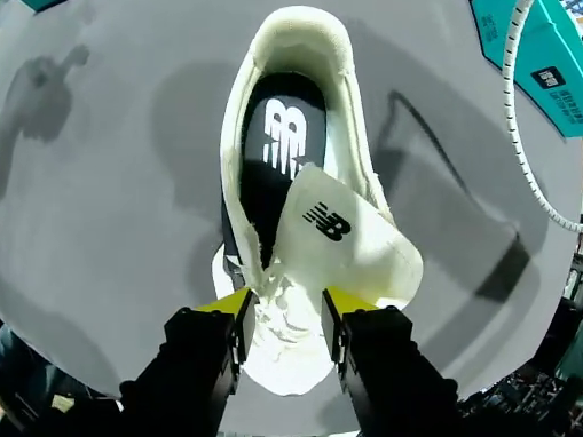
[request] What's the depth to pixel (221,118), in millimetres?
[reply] 190
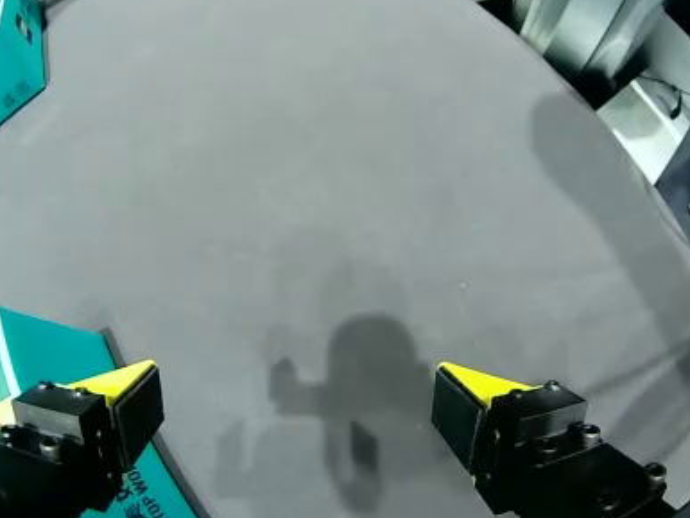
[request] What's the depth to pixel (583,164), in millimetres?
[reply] 367
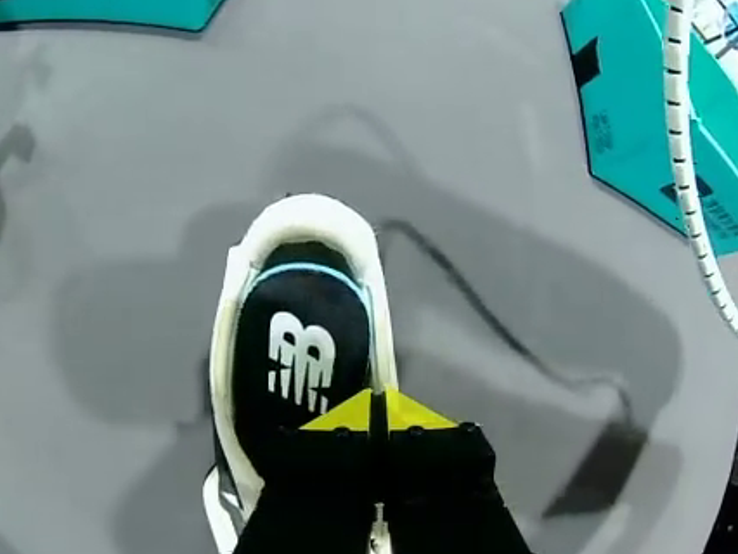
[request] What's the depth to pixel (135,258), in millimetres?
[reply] 205
